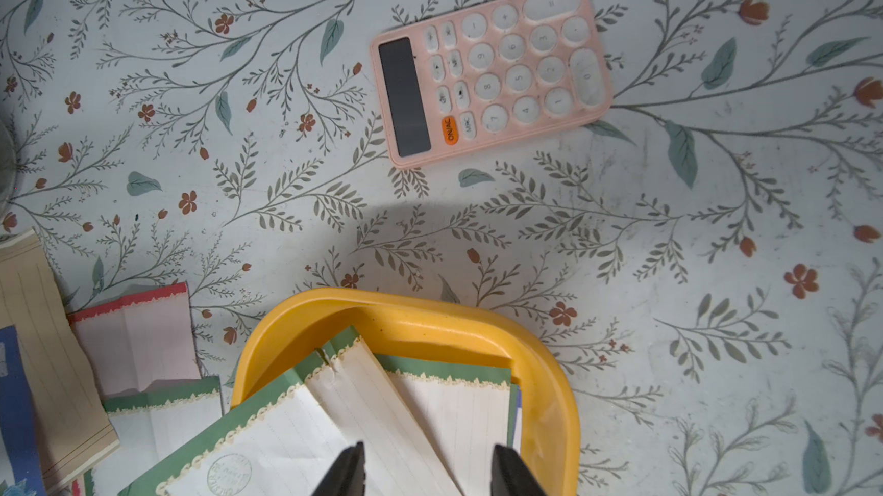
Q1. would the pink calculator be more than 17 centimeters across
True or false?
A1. False.

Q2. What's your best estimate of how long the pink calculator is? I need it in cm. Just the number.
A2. 14.1

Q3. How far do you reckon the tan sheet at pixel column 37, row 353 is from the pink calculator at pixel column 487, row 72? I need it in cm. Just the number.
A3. 37.5

